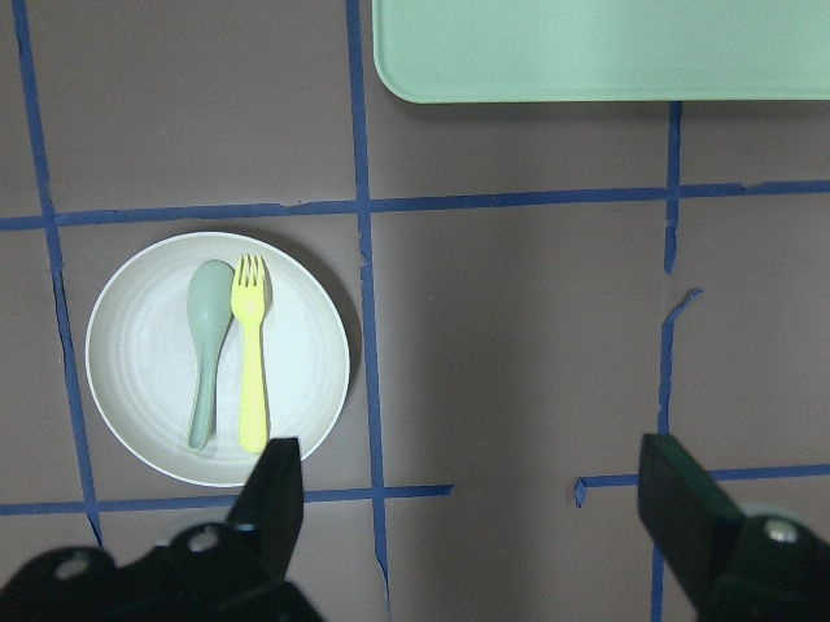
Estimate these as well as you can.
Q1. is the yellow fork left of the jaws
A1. yes

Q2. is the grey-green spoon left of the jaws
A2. yes

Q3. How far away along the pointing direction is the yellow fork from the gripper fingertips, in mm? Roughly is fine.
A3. 309 millimetres

